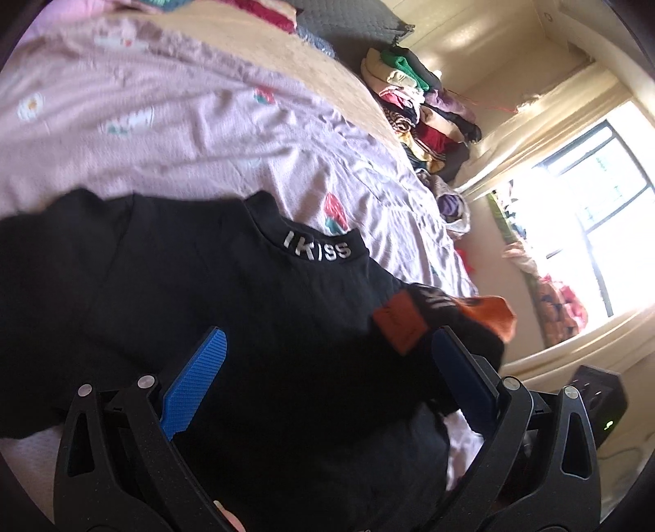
> Tell me the distance from the viewpoint to the surface at column 260, row 57. Give it in cm. Return JSON.
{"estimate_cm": 50.1}
> From this vantage point, how far off is the surface at column 381, row 160 in cm? Return JSON.
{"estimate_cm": 58.8}
> The surface at column 479, row 267 — depth in cm? Return JSON.
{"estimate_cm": 162.7}
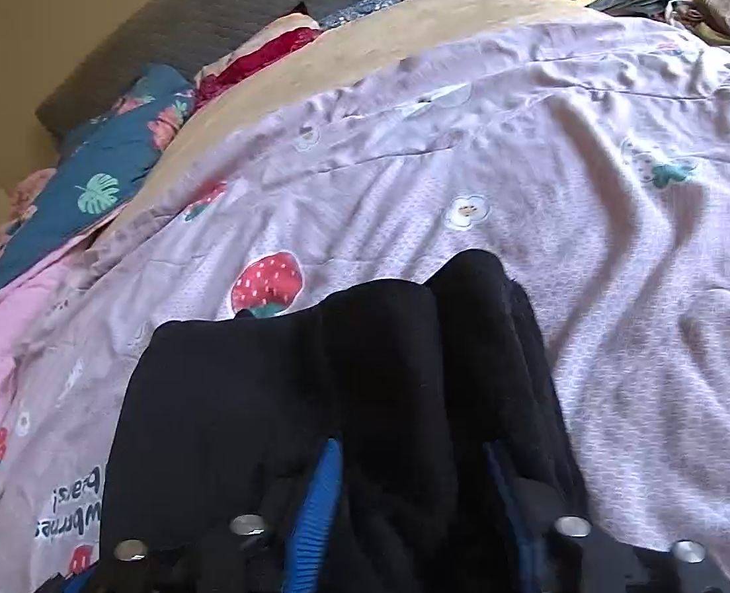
> Tell me the distance from the viewpoint to the surface at column 436, row 363. Give it in cm. Return JSON.
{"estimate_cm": 12.4}
> From this vantage point, how far off is the surface at column 551, row 102 in cm? Return JSON.
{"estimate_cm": 29.3}
> The surface at column 122, row 445 — depth in cm? Return JSON.
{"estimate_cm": 14.9}
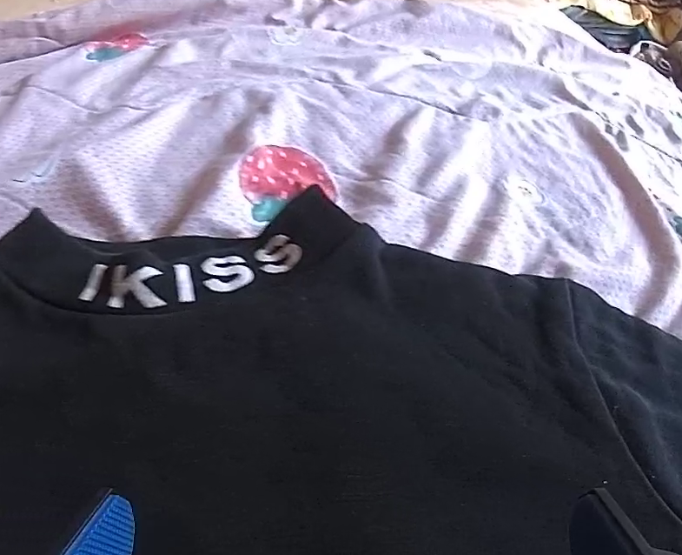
> Tell me the distance from the viewpoint to the surface at column 606, row 403. Give it in cm. Return JSON.
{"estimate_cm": 19.4}
> From this vantage point, how far off is the surface at column 132, row 207 in cm? Return JSON.
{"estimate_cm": 25.8}
> The surface at column 184, row 20 — depth in cm? Return JSON.
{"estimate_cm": 43.8}
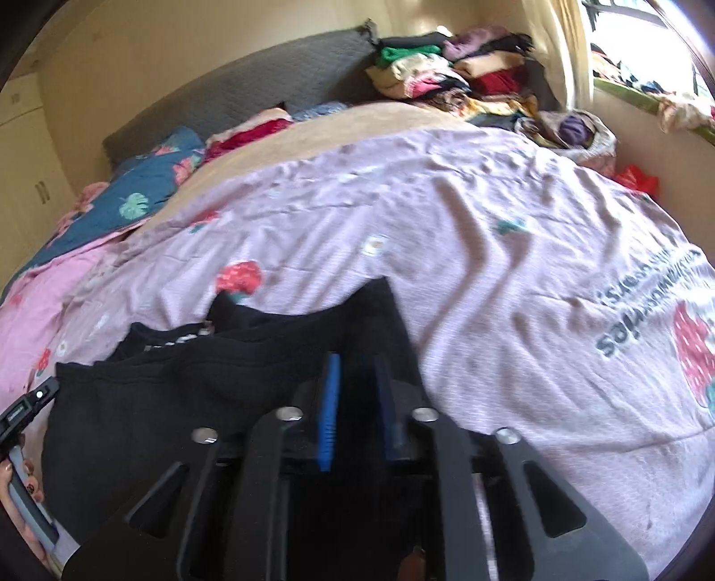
> Tell me the distance from the viewpoint to the surface at column 278, row 110. Give it in cm. Return JSON.
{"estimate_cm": 136.6}
> From this vantage point, how far off is the surface at column 470, row 210 in cm? Return JSON.
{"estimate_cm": 25.4}
> The surface at column 394, row 284 — depth in cm? Return JSON.
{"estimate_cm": 21.6}
